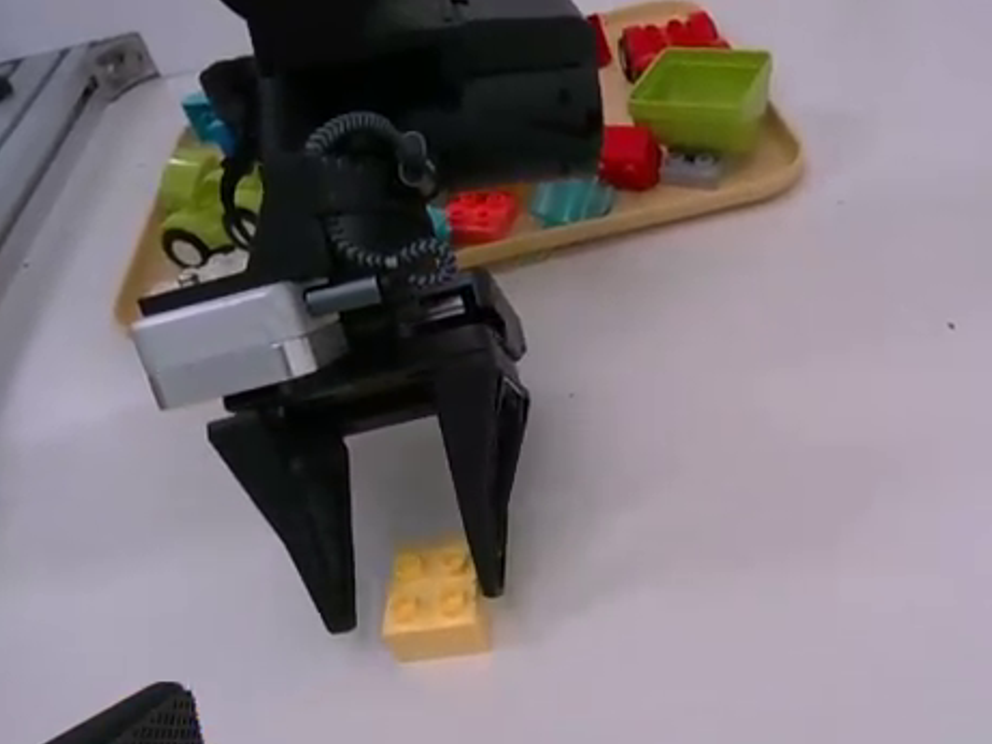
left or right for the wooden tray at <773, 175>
right
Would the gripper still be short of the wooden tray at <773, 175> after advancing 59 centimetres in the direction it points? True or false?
false
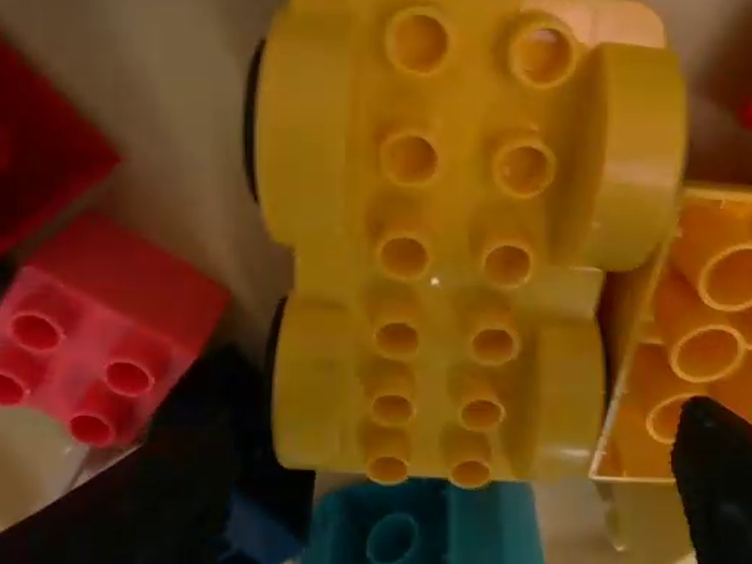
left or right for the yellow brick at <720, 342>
right
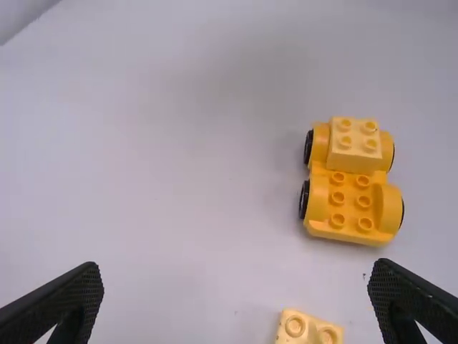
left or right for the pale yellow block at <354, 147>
right
